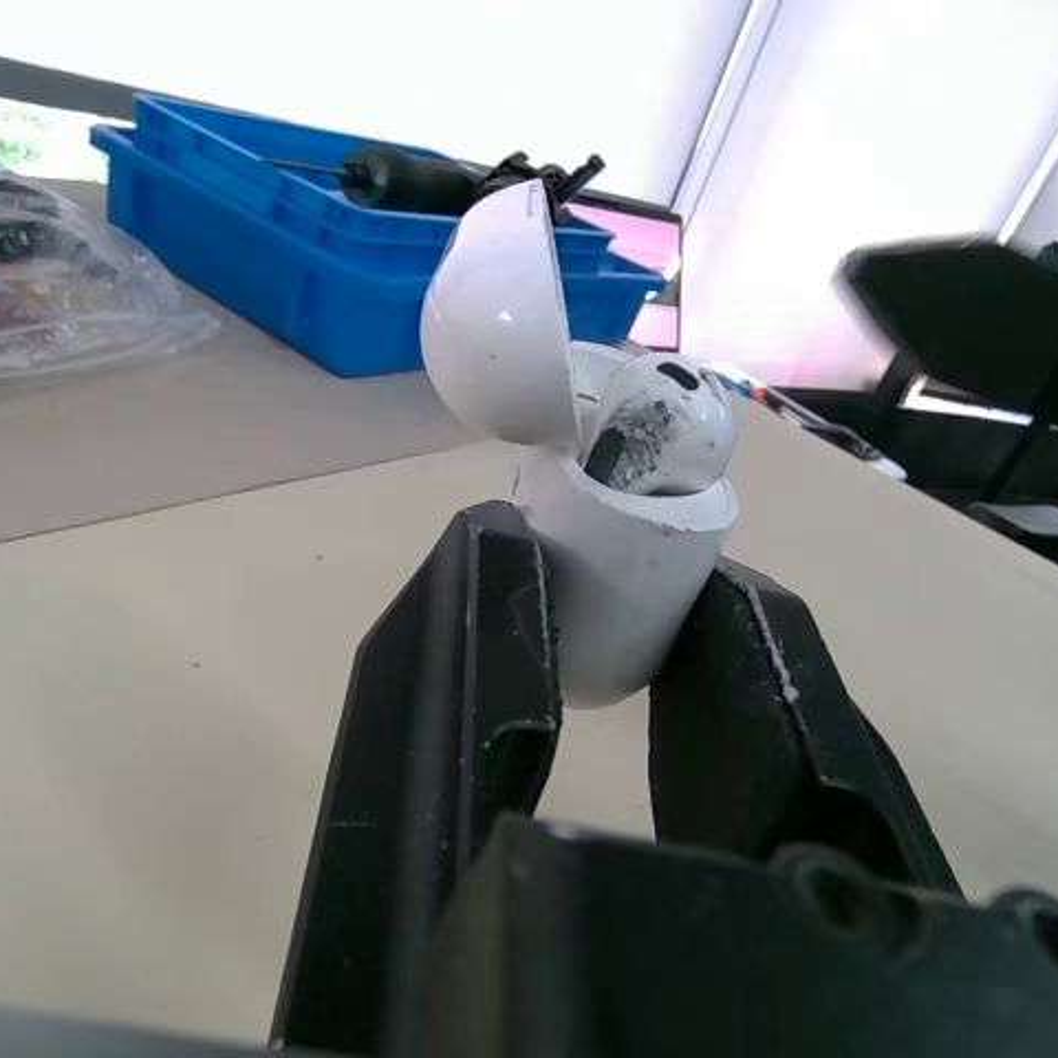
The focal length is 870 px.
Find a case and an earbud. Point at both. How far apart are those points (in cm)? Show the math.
Case: at (596, 552), depth ~ 7.8 cm
Earbud: at (660, 426), depth ~ 7.9 cm
Gap across the image ~ 1.3 cm
Depth gap = 7.9 - 7.8 = 0.1 cm
Distance = sqrt(gap across the image**2 + depth gap**2) = sqrt(1.3**2 + 0.1**2) = 1.3 cm
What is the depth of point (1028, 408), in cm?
16.4
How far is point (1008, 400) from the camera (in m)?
0.163
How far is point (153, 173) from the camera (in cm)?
47.0
